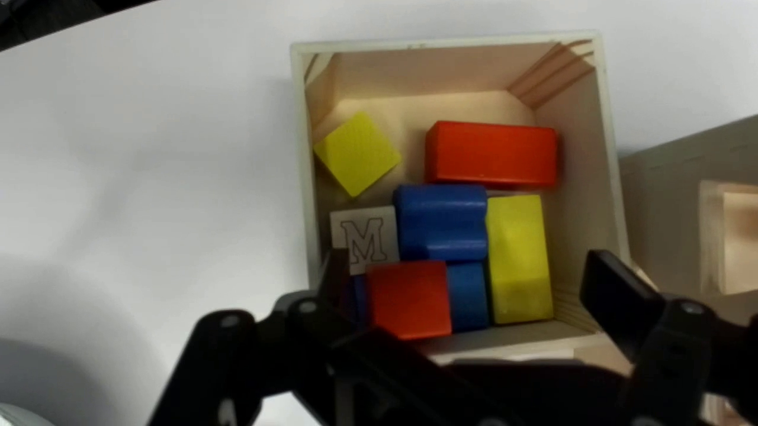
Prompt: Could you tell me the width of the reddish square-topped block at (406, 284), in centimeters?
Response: 3.4

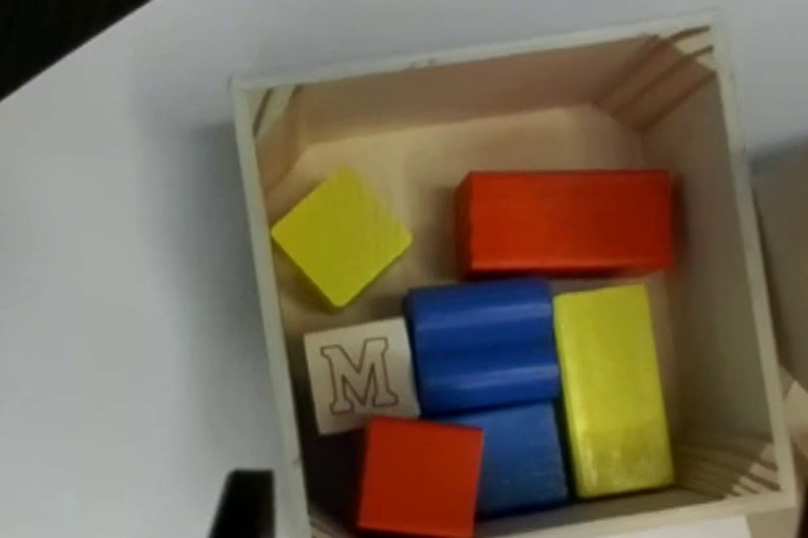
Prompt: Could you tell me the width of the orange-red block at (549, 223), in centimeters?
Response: 3.0

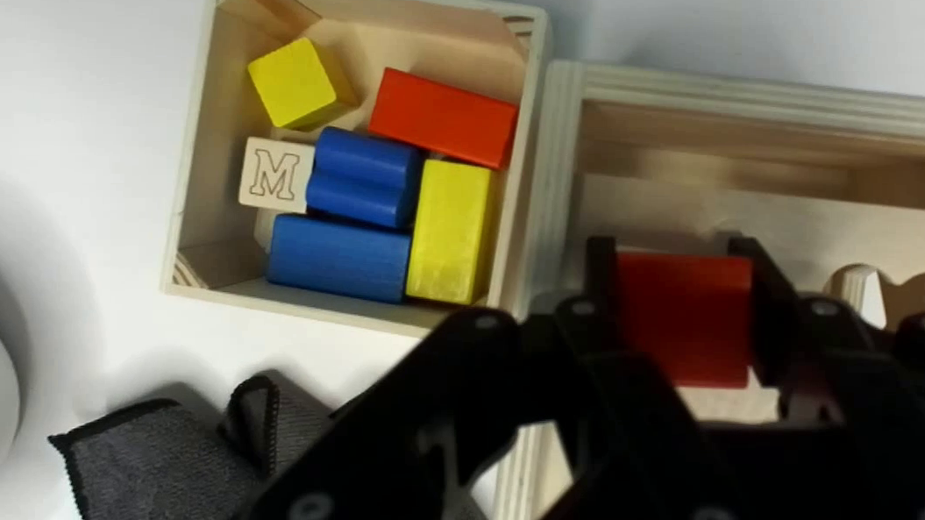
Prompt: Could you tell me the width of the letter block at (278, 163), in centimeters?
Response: 3.0

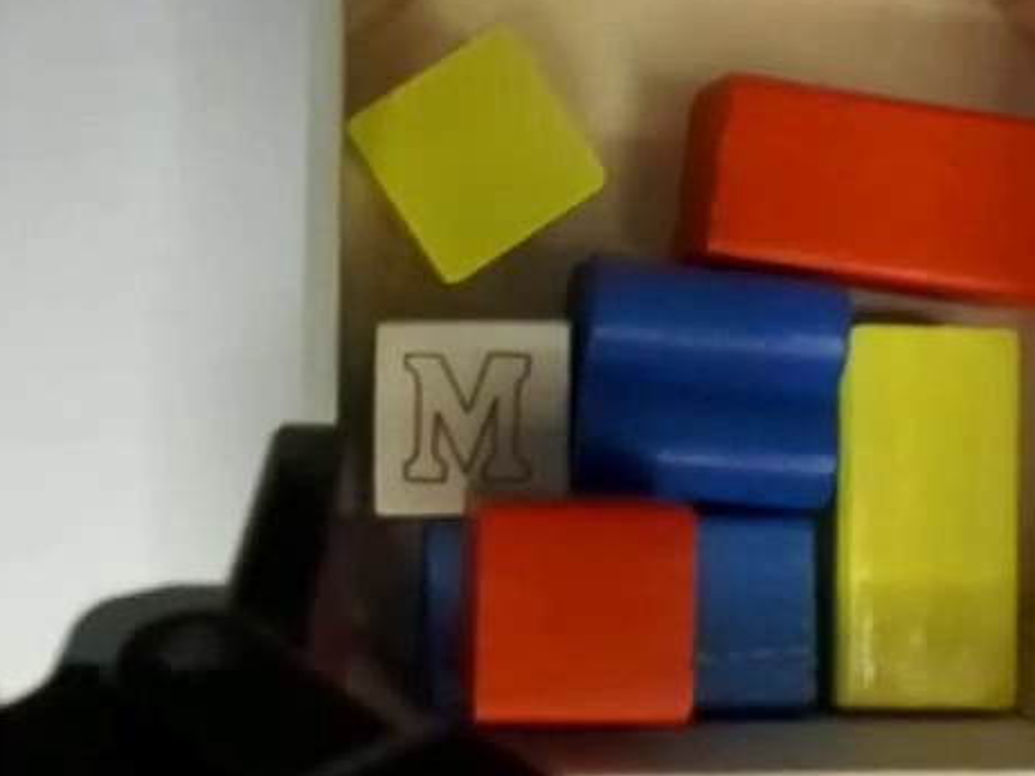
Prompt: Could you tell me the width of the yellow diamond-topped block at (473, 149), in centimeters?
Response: 3.1

